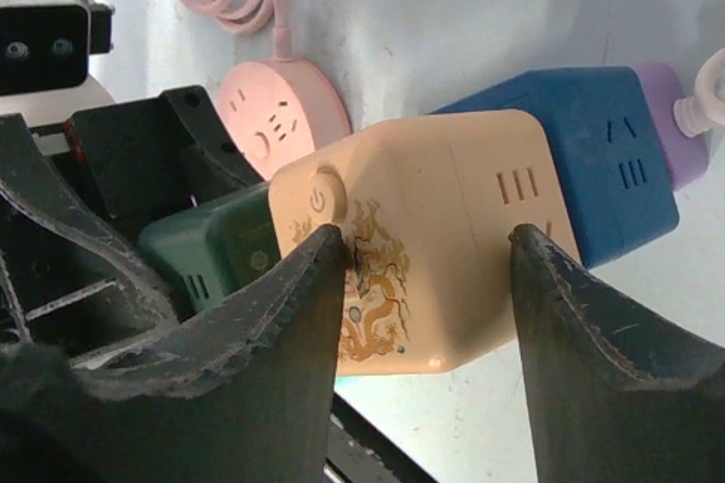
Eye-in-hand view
If a grasp were aimed at the exact centre of this view, on which side of the gripper would the plug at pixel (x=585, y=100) be, right or left?
right
Calling sorted(objects, key=lambda o: o.y) on pixel coordinates with y pointing down, which is last, the small round button at pixel (x=325, y=197) or the plug?
the small round button
To centre the plug in the photo, should the plug be slid left or right, as seen from the camera?
left
Scanning the photo bottom row first and moving up, which gets encountered later, the plug or the small round button at pixel (x=325, y=197)?
the plug
In a depth visualization where nearer surfaces are drawn brighter, which would appear darker, the plug or the pink round socket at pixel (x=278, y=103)?
the pink round socket
